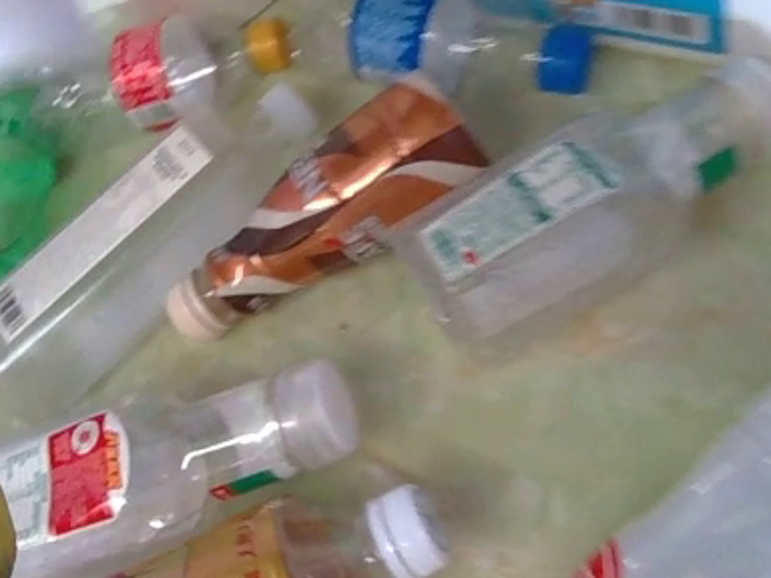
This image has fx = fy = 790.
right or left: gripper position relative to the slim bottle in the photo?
Left.
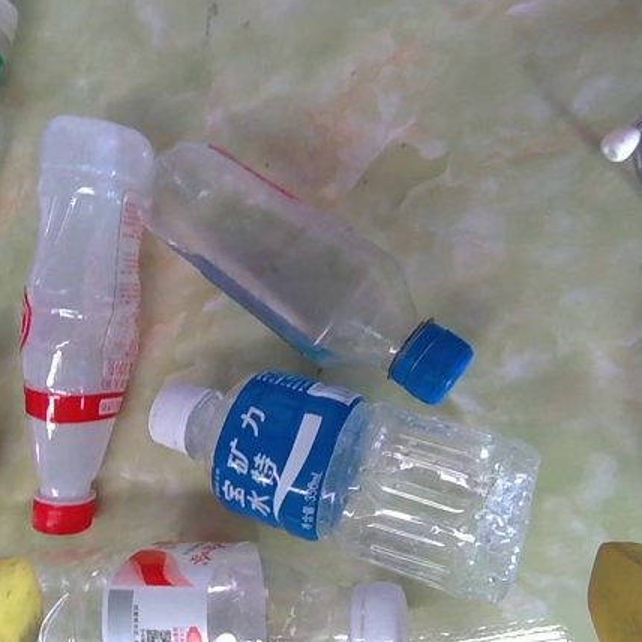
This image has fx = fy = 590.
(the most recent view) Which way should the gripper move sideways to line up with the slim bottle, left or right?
Right.
